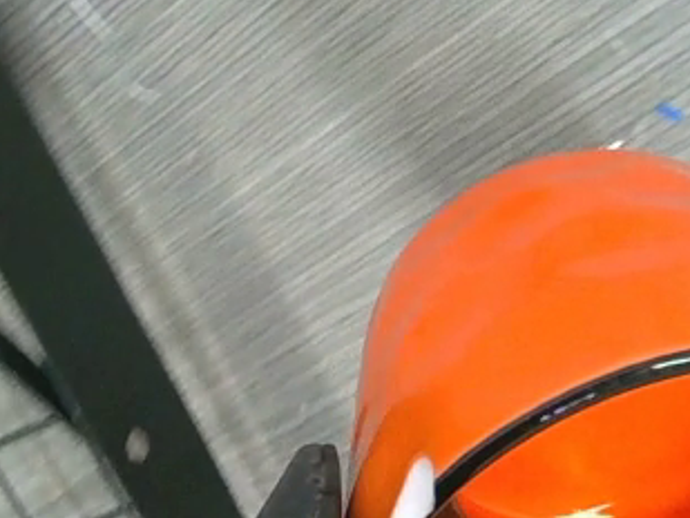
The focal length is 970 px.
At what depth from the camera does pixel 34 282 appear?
0.250m

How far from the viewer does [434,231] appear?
0.159 metres

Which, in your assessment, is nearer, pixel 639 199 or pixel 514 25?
pixel 639 199

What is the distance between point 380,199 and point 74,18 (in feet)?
0.339

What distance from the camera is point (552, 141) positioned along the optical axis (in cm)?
26.8

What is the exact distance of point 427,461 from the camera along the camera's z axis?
10.2 cm

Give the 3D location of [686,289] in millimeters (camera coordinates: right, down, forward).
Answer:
(39, 3, 107)

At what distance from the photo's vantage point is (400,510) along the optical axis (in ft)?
0.331

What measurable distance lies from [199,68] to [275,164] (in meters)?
0.034

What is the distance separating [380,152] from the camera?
0.280 m

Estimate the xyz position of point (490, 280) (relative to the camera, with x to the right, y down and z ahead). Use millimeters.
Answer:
(19, 3, 128)

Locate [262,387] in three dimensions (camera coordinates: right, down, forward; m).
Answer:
(-0.026, 0.041, 0.307)

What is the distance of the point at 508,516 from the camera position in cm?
18.1

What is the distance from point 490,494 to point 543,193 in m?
0.065

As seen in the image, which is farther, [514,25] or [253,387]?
[253,387]

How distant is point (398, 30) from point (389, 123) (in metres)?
0.025

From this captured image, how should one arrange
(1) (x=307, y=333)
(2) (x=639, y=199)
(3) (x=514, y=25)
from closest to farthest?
(2) (x=639, y=199)
(3) (x=514, y=25)
(1) (x=307, y=333)

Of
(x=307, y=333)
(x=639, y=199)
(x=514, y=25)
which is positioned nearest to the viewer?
(x=639, y=199)

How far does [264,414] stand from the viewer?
309 mm

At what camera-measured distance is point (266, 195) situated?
11.47 inches

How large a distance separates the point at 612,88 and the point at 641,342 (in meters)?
0.176

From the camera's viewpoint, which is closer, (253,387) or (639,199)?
(639,199)

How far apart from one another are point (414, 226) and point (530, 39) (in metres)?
0.061
